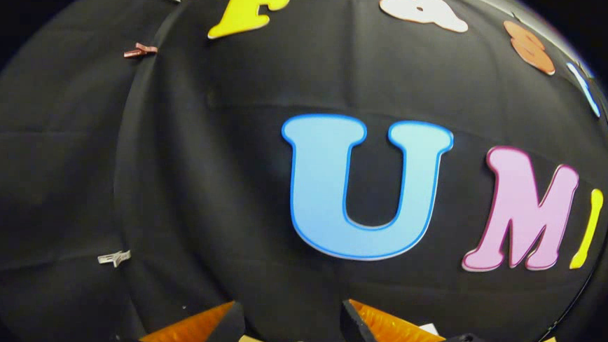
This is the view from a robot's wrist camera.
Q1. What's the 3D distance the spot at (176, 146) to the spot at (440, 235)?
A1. 25.4 inches

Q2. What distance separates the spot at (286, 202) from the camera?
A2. 17.4 inches

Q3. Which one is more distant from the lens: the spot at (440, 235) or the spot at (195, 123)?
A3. the spot at (195, 123)

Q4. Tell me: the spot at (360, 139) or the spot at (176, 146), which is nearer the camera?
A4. the spot at (360, 139)

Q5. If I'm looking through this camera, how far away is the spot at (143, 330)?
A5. 16.9 inches

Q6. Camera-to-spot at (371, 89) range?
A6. 16.2 inches

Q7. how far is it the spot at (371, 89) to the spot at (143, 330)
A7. 41.8 inches

